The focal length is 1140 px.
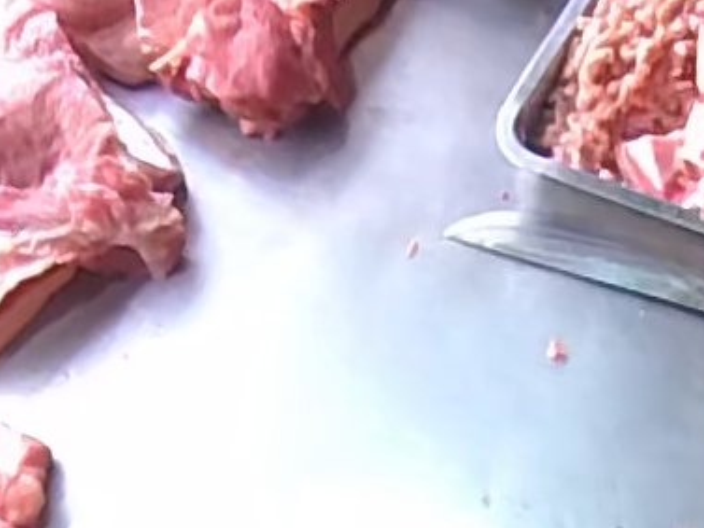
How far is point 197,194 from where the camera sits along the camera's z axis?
29.40 inches

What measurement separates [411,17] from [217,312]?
0.925 feet

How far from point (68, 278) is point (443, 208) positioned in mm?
239

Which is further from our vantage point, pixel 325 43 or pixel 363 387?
pixel 325 43

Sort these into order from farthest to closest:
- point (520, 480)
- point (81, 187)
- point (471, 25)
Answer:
point (471, 25), point (81, 187), point (520, 480)

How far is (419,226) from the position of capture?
72.8cm

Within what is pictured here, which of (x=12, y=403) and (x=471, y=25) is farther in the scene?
(x=471, y=25)

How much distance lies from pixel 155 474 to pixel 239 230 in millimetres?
173

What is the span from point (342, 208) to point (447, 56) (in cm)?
15.6

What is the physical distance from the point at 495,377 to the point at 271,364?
0.435 feet

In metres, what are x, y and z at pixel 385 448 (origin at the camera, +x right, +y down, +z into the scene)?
(0.019, 0.103, 0.630)

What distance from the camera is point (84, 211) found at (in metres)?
0.686

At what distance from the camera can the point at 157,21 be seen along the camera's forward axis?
774mm

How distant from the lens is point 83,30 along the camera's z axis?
79.8 centimetres

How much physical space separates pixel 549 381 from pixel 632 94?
20.2 centimetres

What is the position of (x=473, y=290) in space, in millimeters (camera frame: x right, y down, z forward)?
(74, 16, 692)

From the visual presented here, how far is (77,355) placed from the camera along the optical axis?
694 mm

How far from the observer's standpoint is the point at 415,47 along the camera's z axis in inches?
32.57

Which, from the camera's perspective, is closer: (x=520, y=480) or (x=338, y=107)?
(x=520, y=480)

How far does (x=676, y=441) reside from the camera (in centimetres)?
62.2

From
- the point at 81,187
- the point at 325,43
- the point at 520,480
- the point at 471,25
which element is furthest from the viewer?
the point at 471,25

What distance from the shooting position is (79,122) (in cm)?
70.9

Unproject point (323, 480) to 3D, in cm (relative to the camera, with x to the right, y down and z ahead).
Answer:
(-1.6, 12.0, 62.7)
